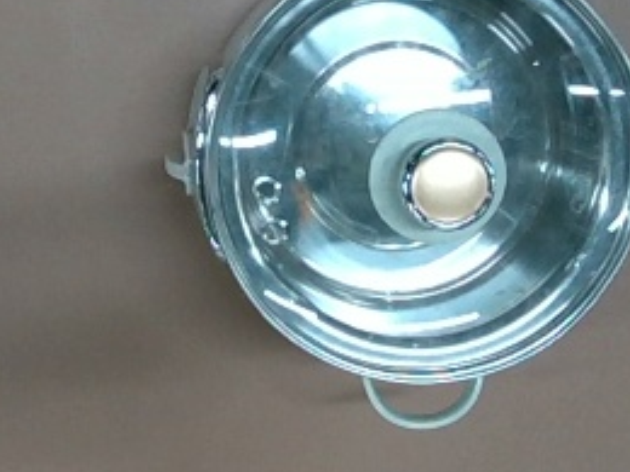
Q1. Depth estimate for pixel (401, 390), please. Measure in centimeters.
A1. 67.2

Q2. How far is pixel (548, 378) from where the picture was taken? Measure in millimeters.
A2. 680

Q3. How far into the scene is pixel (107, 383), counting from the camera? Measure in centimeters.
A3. 65.5

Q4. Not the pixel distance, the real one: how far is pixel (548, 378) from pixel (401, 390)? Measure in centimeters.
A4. 10.5

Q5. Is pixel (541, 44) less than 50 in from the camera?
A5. yes

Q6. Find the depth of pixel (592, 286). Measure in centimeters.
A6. 54.8

